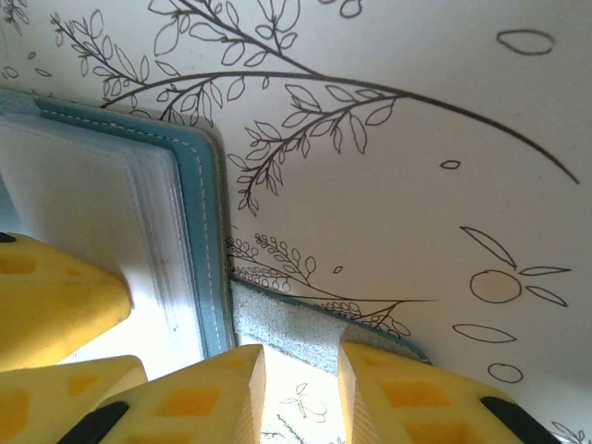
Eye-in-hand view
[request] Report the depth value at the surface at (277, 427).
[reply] approx. 0.132m
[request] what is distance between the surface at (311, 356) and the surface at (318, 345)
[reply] approx. 0.006m
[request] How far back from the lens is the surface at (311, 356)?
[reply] approx. 0.102m
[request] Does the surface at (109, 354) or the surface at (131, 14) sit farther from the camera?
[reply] the surface at (109, 354)
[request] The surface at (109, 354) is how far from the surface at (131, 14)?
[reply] approx. 0.121m
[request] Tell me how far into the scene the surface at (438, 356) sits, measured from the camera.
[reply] approx. 0.082m
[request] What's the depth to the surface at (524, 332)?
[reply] approx. 0.069m
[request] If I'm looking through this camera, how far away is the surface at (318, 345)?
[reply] approx. 0.098m
